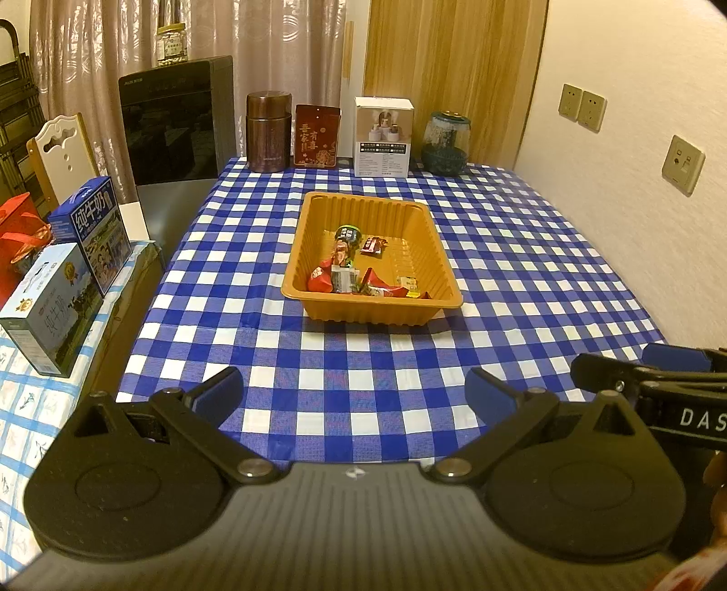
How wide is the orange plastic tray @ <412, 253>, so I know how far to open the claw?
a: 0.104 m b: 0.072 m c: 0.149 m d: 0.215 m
d: 0.215 m
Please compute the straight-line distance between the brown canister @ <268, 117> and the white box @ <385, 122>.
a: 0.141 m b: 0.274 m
b: 0.274 m
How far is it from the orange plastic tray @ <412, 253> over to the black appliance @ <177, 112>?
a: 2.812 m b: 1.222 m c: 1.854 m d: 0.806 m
d: 0.806 m
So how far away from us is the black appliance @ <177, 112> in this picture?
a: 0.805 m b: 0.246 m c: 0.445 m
a: 0.805 m
